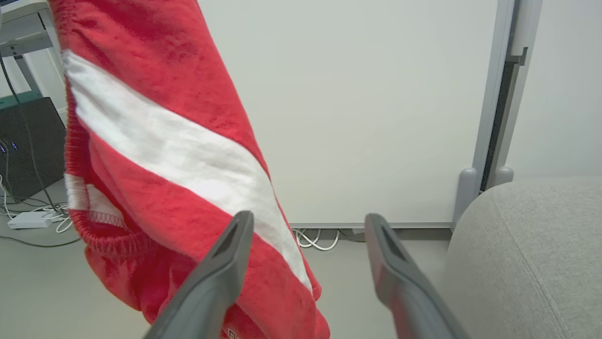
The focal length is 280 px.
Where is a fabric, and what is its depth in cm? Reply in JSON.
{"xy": [167, 172], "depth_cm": 11.7}
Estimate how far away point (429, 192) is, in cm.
73.0
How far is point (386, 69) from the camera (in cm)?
59.1
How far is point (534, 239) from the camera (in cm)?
30.9
